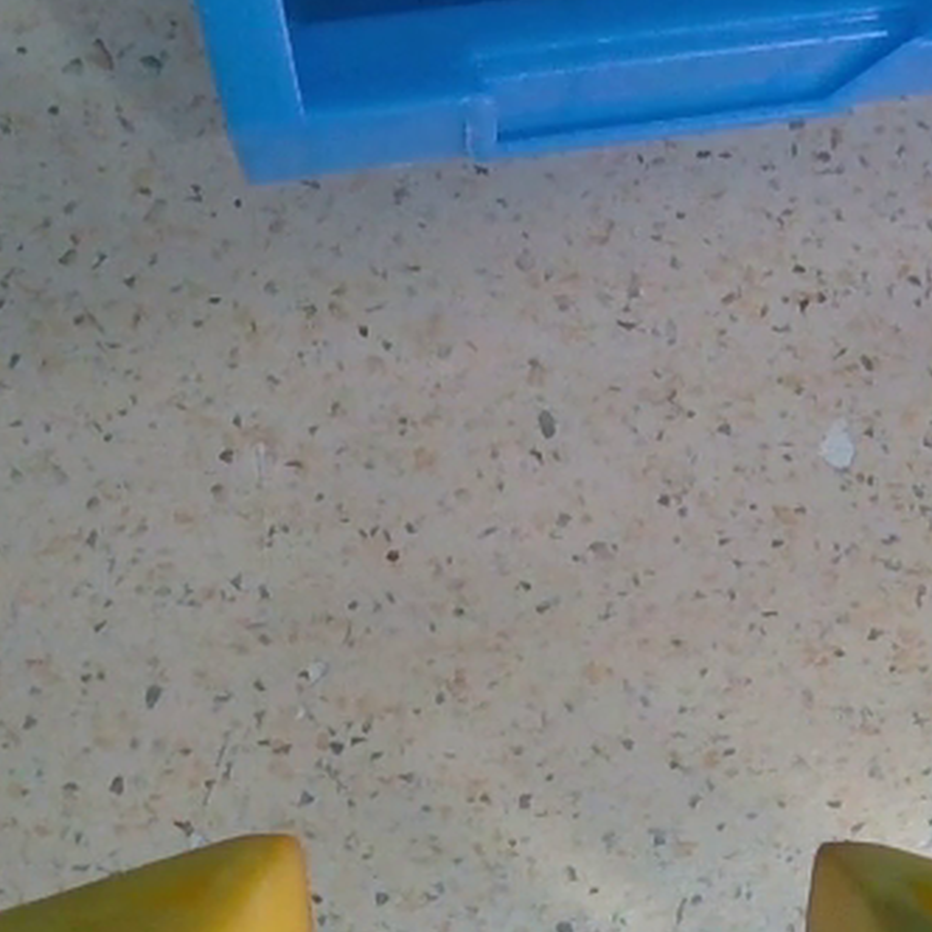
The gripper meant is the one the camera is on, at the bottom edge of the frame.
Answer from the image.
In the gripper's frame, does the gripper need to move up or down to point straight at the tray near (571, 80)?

Up.

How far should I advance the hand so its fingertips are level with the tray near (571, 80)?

Approximately 4.7 in.

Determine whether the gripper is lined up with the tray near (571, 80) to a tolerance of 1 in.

No.

